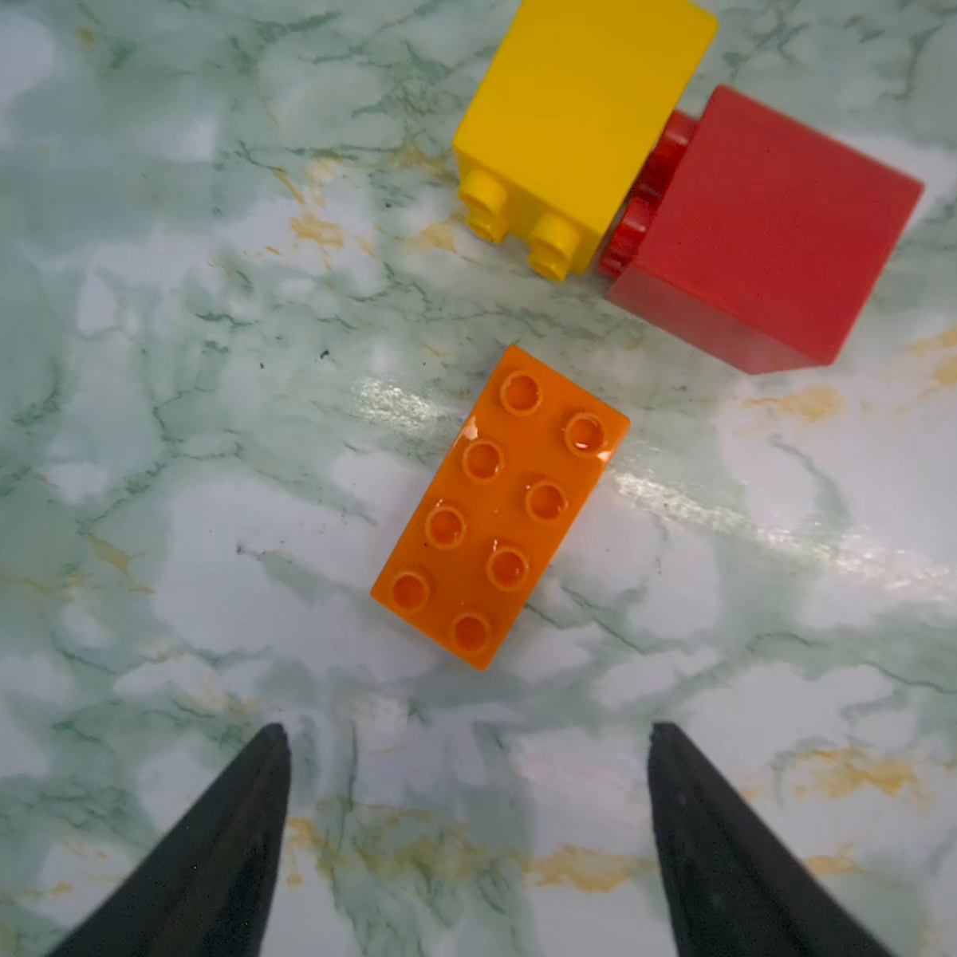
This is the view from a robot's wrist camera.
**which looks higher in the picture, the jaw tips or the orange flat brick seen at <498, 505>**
In the picture, the orange flat brick seen at <498, 505> appears higher than the jaw tips.

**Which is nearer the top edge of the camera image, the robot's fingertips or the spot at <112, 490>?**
The spot at <112, 490> is nearer the top of the camera image than the robot's fingertips.

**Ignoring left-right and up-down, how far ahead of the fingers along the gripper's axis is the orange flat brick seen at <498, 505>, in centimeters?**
About 4.2 centimeters along the axis.

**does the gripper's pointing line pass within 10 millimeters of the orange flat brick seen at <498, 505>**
No.

